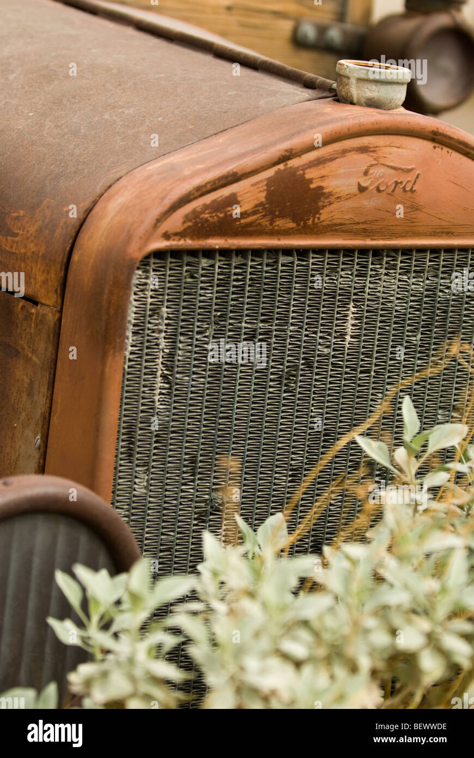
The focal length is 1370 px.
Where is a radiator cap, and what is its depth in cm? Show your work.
Position in the image: (372, 83)
Endpoints: (337, 79), (406, 88)
Apparent size = √((406 − 337)² + (88 − 79)²) = 70 px
Actual size ≈ 7.2 cm
Distance = focal length × actual size ÷ apparent size = 1370 × 7.2 ÷ 70 = 140.9 cm
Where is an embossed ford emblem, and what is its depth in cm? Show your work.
Position in the image: (388, 178)
Endpoints: (359, 179), (418, 177)
Apparent size = √((418 − 359)² + (179 − 177)²) = 59 px
Actual size ≈ 6.1 cm
Distance = focal length × actual size ÷ apparent size = 1370 × 6.1 ÷ 59 = 141.6 cm
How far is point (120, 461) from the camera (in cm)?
138.7
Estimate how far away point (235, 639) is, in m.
1.05
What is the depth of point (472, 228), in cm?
148.4
